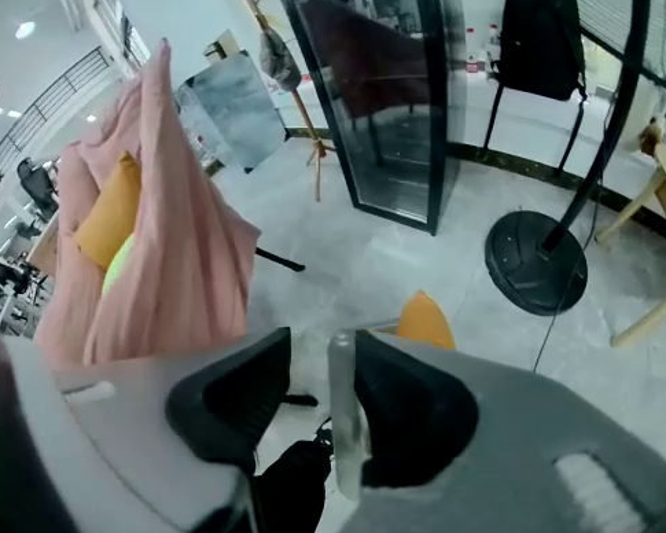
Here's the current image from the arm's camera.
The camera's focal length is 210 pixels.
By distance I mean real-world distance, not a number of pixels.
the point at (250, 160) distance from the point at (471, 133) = 1.48 m
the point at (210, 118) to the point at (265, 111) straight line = 0.45 m
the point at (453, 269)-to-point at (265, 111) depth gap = 0.59 m
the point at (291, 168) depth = 1.29 m
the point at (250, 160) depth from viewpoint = 1.40 m
